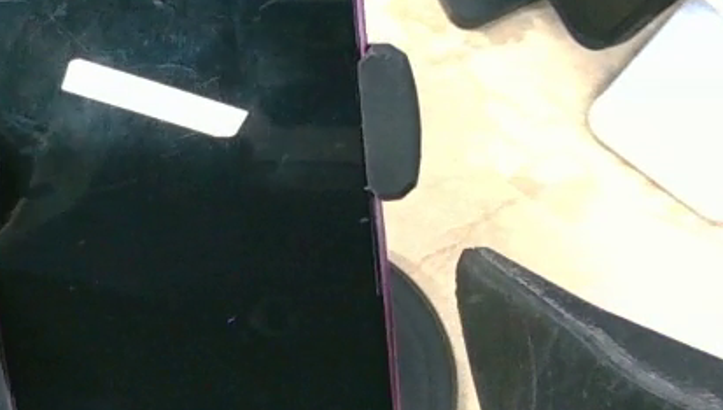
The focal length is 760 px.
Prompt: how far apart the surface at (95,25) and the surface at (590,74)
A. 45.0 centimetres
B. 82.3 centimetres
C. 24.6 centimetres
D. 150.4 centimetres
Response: C.

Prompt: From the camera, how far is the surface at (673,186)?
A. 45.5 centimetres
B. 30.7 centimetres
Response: B.

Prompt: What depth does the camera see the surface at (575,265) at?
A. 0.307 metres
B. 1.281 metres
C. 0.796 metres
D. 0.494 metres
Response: A.

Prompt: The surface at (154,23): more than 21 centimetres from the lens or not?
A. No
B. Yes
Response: A.

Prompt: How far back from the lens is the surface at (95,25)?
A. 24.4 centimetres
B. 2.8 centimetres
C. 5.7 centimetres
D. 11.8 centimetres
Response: D.

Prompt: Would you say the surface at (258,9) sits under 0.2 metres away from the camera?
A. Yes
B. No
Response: A.

